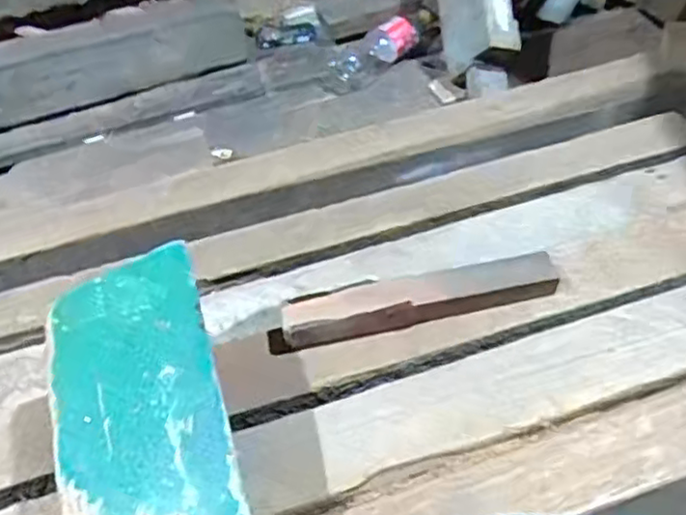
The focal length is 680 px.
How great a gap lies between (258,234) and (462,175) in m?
0.23

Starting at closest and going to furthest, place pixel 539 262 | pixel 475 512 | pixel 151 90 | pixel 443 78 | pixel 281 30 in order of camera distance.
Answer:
pixel 475 512 → pixel 539 262 → pixel 443 78 → pixel 151 90 → pixel 281 30

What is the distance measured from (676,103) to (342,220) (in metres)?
0.48

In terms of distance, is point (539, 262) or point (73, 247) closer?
point (539, 262)

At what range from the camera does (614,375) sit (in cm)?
52.3

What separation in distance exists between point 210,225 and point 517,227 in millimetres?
324

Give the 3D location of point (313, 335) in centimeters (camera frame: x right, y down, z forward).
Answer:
(-2.4, 6.4, 55.7)

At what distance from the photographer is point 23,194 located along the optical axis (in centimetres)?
87.8

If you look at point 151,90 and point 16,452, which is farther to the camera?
point 151,90

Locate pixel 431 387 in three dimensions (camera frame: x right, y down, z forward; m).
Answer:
(0.069, 0.101, 0.526)

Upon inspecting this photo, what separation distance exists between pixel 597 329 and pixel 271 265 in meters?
0.30

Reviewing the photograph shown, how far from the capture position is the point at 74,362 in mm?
447

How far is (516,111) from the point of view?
816mm

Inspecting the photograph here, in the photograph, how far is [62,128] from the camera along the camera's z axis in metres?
1.15

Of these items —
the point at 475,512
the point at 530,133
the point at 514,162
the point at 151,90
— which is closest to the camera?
the point at 475,512

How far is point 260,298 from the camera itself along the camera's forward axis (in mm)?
637

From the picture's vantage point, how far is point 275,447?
20.12 inches

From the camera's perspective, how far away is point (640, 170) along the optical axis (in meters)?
0.69

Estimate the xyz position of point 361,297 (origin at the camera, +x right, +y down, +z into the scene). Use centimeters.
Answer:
(1.5, 3.3, 56.3)

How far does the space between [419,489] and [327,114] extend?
732 mm

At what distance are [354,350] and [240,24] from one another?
0.94 m

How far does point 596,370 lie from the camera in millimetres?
527

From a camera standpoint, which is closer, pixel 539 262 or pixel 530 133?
pixel 539 262
